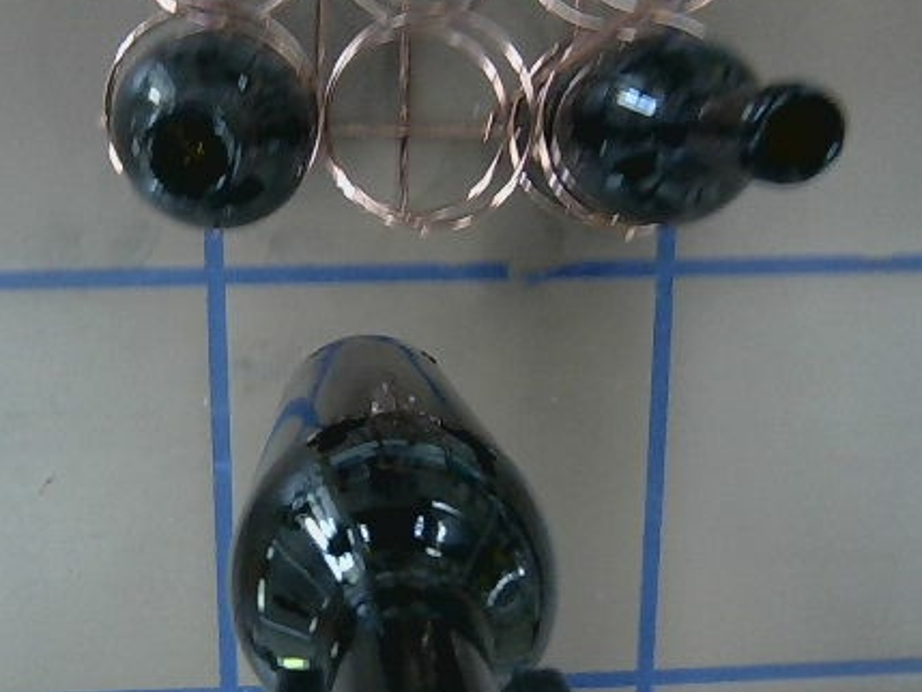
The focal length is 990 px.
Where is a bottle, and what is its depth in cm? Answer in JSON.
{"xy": [209, 106], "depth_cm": 25.2}
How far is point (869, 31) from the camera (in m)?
0.505
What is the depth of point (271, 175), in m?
0.332
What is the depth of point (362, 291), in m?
0.516
